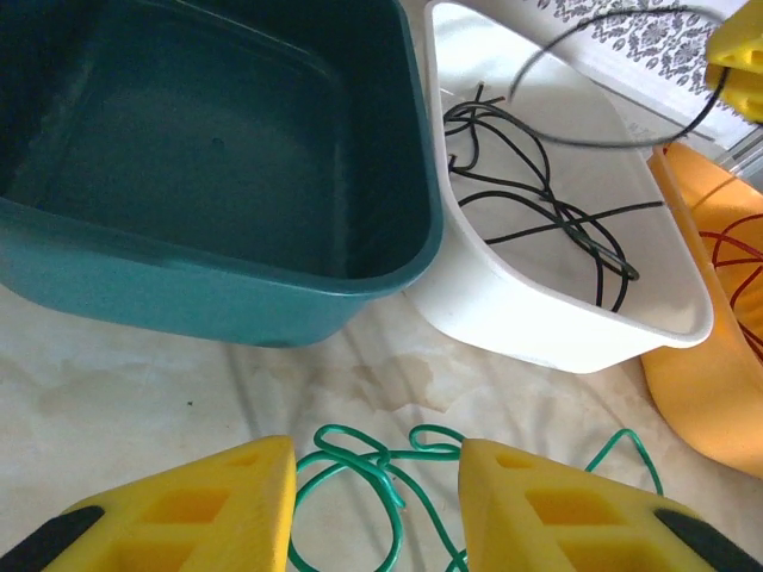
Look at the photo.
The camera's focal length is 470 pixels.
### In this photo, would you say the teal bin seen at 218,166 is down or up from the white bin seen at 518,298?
up

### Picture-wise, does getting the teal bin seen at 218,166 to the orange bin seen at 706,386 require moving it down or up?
down

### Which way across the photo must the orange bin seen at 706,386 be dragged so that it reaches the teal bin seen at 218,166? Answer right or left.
left

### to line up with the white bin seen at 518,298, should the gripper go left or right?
right

